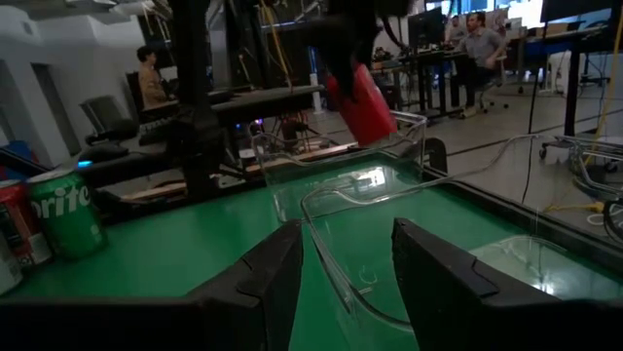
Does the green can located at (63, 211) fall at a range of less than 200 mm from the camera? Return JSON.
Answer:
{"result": false}
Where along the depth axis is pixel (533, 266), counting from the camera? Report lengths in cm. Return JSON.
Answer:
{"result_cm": 28.7}
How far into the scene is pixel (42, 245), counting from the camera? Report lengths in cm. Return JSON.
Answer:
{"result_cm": 44.0}
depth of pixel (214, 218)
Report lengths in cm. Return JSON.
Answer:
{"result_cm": 51.1}
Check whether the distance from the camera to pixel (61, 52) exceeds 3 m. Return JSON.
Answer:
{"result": true}
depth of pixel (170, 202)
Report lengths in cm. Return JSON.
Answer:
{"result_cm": 58.0}
